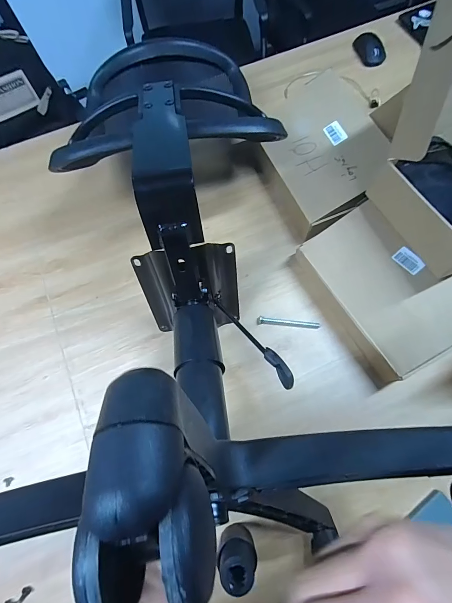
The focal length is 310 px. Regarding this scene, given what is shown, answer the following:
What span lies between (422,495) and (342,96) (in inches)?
30.45

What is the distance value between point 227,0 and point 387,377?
1.756 metres

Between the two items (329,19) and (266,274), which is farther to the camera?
(329,19)

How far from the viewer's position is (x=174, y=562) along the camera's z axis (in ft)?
0.338

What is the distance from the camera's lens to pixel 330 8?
1.598m

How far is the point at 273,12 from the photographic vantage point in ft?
4.610

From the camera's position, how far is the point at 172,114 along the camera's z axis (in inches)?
18.35

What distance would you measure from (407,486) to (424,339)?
24.6 centimetres

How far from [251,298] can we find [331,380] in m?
0.224

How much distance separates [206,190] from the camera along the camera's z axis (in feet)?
2.460

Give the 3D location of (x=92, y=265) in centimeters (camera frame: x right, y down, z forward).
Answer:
(-29.2, -7.9, 67.5)

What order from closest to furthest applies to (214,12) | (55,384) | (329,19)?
(55,384) → (214,12) → (329,19)

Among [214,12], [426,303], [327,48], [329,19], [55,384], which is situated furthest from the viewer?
[329,19]

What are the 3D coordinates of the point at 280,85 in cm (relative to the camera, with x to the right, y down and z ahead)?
(15.0, -59.3, 84.8)

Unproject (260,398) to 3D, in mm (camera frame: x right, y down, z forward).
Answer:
(67, 185, 590)

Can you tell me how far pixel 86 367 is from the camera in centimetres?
62.2

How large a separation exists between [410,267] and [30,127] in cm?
108.4

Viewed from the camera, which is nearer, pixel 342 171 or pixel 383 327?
pixel 383 327

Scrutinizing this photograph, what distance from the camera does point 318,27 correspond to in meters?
1.679

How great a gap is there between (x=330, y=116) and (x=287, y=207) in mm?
202

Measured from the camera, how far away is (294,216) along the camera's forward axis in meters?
0.681

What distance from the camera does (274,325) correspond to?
2.061ft

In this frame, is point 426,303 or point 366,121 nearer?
point 426,303
